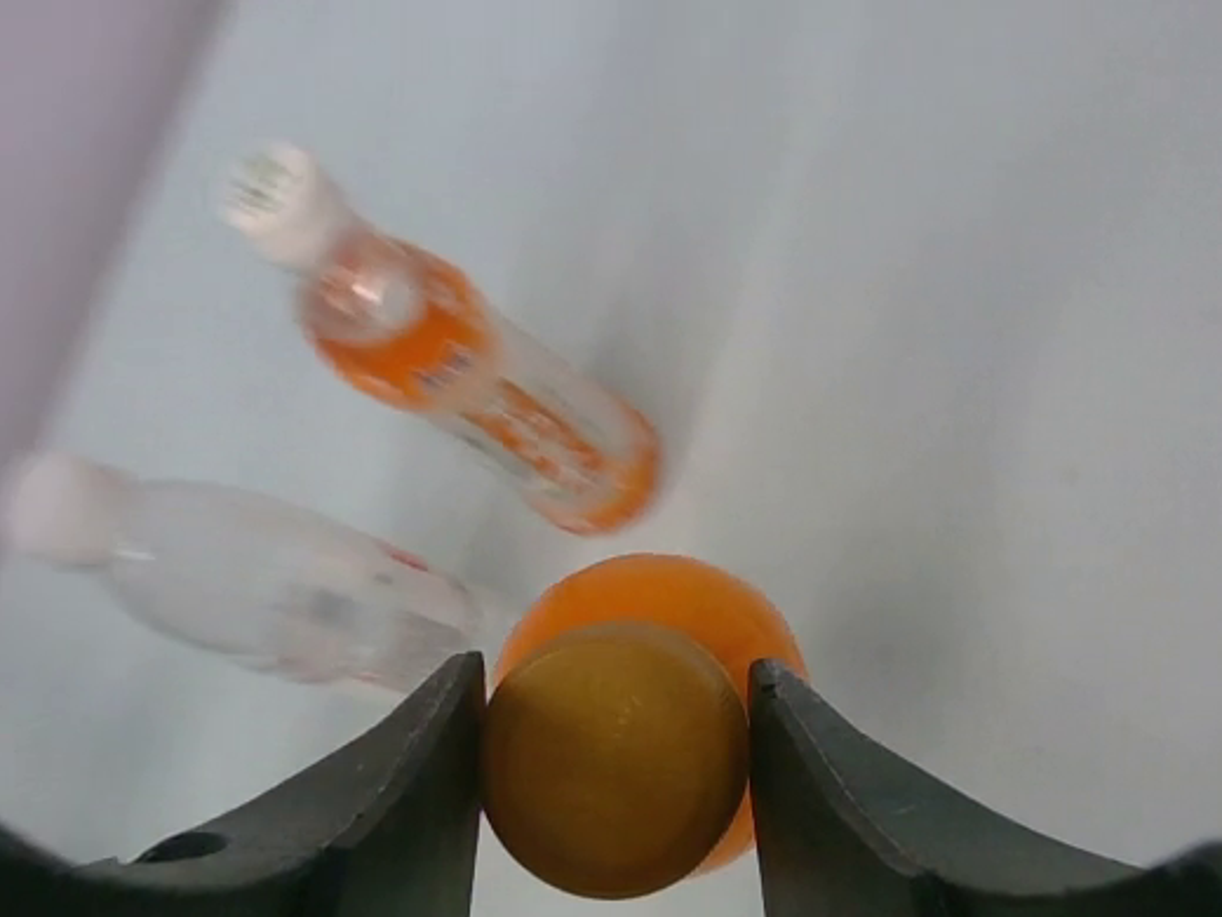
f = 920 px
Q1. Test: the cap at (64, 499) width greater than 0.6 inches?
A1. Yes

Q2. Along the viewing direction, how far away is the orange plastic juice bottle at (393, 316) (inches)? Say it as you would aloud.
A2. Eleven inches

Q3. Estimate how far the orange plastic juice bottle at (393, 316) lies from the cap at (64, 499) in the physical scene. (Unit: inches) Say it as you would aloud.
A3. Four inches

Q4. Looking at this photo, what's the depth of the cap at (64, 499) (inches)? Say it as you would aloud.
A4. Ten inches

